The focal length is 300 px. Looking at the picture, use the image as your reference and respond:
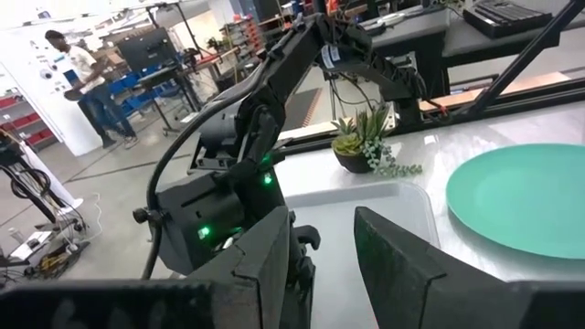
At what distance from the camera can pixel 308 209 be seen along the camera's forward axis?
2.436ft

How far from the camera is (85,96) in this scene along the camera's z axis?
562.8 centimetres

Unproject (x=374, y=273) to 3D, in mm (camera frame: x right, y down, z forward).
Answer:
(23, 31, 85)

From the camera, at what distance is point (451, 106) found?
100.4 centimetres

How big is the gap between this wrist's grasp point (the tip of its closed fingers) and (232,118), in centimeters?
23.7

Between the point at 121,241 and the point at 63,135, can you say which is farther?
the point at 63,135

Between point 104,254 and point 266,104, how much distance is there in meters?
3.353

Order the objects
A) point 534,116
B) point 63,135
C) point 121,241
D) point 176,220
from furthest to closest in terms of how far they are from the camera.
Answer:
point 63,135 > point 121,241 > point 534,116 > point 176,220

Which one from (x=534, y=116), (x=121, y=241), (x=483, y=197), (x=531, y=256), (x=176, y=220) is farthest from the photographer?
(x=121, y=241)

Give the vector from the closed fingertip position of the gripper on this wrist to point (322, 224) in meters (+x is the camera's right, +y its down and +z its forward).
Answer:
(0.052, 0.110, 0.565)

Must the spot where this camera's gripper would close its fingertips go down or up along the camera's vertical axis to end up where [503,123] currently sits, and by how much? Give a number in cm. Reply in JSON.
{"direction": "up", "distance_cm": 14.3}

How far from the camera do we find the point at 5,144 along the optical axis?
337.6 centimetres

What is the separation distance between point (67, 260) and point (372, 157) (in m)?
3.650

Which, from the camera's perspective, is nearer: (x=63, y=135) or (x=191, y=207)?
(x=191, y=207)

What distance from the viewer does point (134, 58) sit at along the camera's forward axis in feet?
16.813

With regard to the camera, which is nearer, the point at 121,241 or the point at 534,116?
the point at 534,116

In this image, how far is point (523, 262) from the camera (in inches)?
17.04

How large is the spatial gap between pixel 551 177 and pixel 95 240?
153.96 inches

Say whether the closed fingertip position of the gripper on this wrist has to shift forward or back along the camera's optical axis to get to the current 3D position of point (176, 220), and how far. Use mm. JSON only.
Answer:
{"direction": "forward", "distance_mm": 141}

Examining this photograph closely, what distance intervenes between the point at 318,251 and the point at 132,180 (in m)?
4.678

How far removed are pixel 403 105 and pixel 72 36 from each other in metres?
6.949

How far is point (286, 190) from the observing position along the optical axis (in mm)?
873

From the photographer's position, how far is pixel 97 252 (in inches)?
119.55

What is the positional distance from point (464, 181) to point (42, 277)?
3.941 meters

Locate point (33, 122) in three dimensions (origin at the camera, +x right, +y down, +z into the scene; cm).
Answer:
(-498.4, -85.1, 557.2)

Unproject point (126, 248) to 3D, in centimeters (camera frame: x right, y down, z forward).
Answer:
(-166.1, 79.5, 289.5)

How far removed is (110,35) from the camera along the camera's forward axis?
5.735 m
